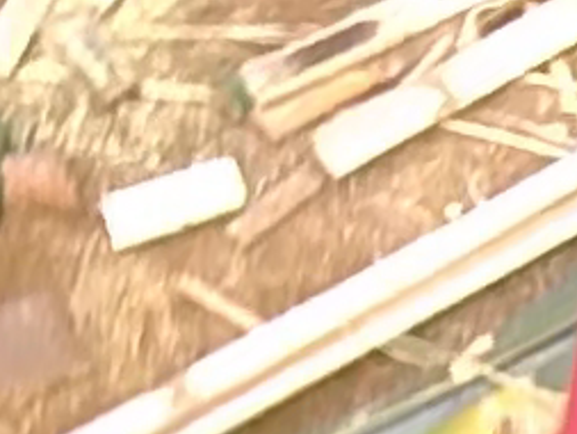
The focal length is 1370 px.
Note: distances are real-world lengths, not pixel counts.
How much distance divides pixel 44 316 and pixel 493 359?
25.8cm

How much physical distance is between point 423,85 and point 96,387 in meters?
0.270

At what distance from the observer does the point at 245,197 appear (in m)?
0.821

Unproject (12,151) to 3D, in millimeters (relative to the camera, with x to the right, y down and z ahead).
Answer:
(-171, -41, 872)

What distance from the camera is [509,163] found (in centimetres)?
81.6

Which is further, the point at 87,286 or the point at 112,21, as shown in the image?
the point at 112,21

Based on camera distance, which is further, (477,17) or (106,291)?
(477,17)

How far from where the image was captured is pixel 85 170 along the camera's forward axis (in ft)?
2.769

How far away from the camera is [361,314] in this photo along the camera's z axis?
72.4 cm

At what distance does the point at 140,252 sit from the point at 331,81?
16.6cm

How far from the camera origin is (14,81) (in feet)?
3.028

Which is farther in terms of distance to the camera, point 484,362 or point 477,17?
point 477,17

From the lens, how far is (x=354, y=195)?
0.809 metres

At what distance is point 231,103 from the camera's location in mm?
877

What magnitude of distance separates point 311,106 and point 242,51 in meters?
0.084

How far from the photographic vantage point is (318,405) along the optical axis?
2.351ft

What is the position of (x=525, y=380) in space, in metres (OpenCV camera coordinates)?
(0.114, 0.078, 0.652)

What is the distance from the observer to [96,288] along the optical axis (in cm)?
80.0

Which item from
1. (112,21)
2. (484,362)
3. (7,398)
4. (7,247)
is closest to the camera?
(484,362)

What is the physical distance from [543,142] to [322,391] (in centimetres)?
21.6

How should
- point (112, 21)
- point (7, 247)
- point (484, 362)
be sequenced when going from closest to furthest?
point (484, 362) → point (7, 247) → point (112, 21)

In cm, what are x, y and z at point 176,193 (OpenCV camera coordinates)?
(-6.6, -1.4, 81.9)

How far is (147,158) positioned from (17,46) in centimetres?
14.3
